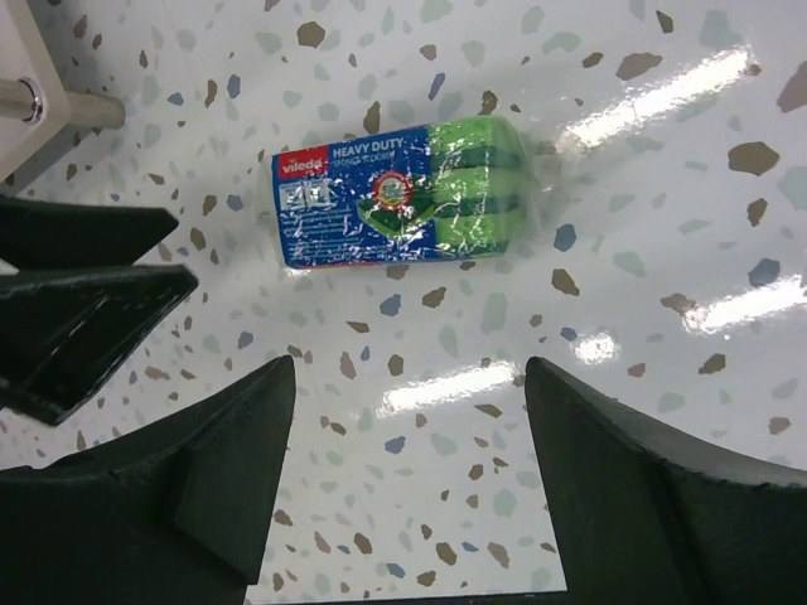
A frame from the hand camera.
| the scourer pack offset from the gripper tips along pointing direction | 11 centimetres |
